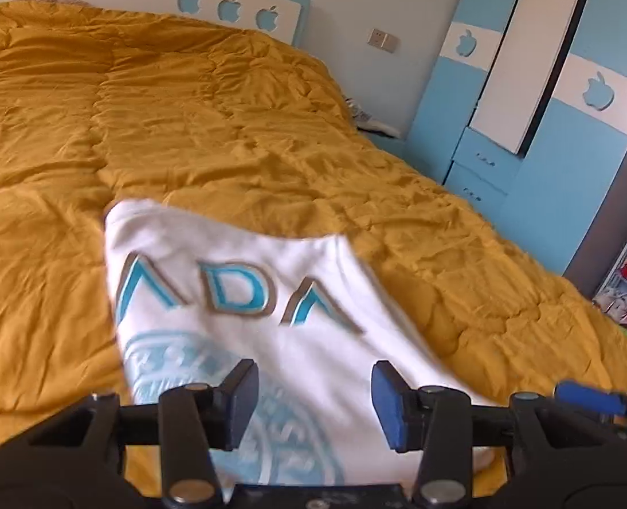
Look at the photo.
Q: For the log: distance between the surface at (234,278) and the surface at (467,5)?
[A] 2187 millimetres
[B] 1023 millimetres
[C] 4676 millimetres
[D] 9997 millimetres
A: A
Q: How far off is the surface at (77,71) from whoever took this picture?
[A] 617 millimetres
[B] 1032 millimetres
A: B
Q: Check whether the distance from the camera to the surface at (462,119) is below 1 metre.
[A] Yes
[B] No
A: B
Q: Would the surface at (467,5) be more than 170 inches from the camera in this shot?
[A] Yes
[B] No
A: B
